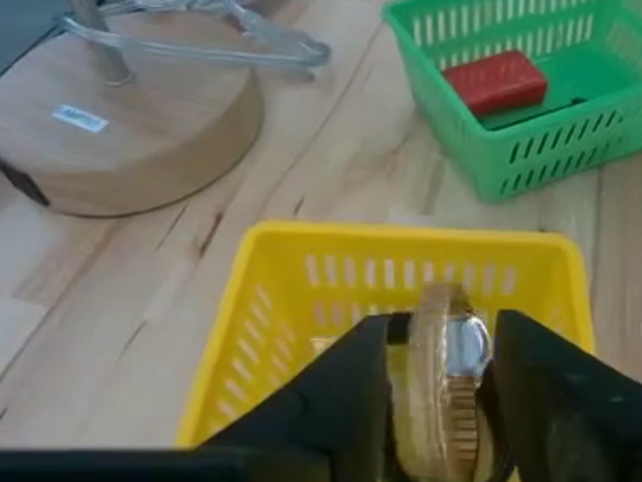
Pointing the TCP at the green plastic slatted basket near x=570, y=56 means moving it in the image up.
The side offset from the fingertips to the green plastic slatted basket near x=570, y=56 works out to 0.096 m to the right.
Only counting the approach direction, the green plastic slatted basket near x=570, y=56 is forward of the fingertip plane by 0.257 m.
